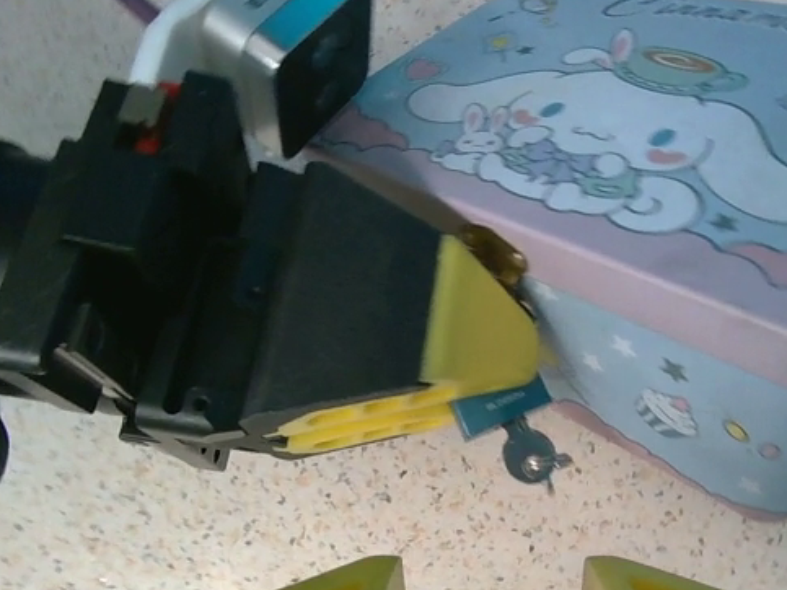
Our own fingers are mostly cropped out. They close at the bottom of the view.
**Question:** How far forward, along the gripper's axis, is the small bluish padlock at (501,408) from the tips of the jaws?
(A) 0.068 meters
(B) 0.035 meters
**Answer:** (A) 0.068 meters

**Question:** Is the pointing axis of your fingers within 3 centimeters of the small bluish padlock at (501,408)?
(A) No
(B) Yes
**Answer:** (B) Yes

